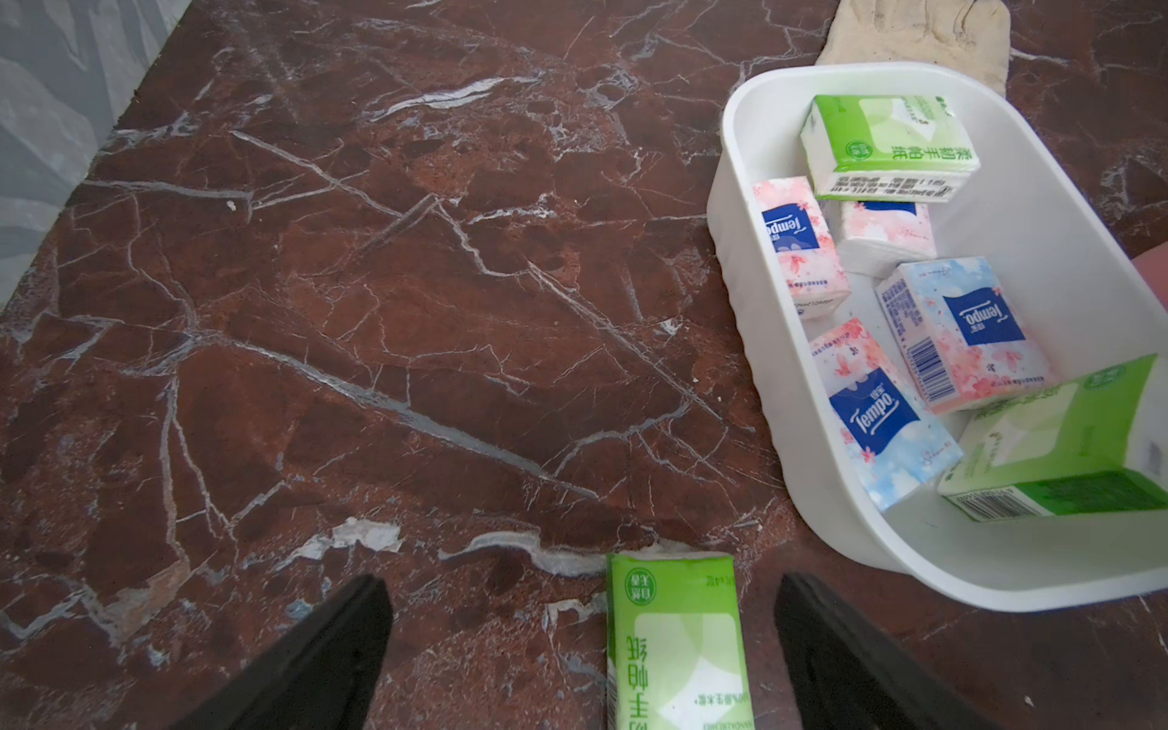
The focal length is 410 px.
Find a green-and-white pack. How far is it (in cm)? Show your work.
Position in the image: (679, 685)
Edge pixels: (608, 641), (741, 641)
Size in pixels = 741 - 608 = 133 px
Actual size ≈ 5.0 cm
Depth = focal length · actual size / size in pixels = 410 · 5.0 / 133 = 15.4 cm
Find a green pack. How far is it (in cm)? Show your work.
Position in the image: (1064, 449)
Edge pixels: (1050, 388), (1059, 515)
Size in pixels = √((1059 - 1050)² + (515 - 388)²) = 127 px
Actual size ≈ 5.2 cm
Depth = focal length · actual size / size in pixels = 410 · 5.2 / 127 = 16.8 cm
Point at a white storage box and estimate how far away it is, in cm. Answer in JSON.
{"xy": [1019, 219], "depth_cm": 21.6}
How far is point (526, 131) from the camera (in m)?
0.288
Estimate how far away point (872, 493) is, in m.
0.175
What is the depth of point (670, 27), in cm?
34.0
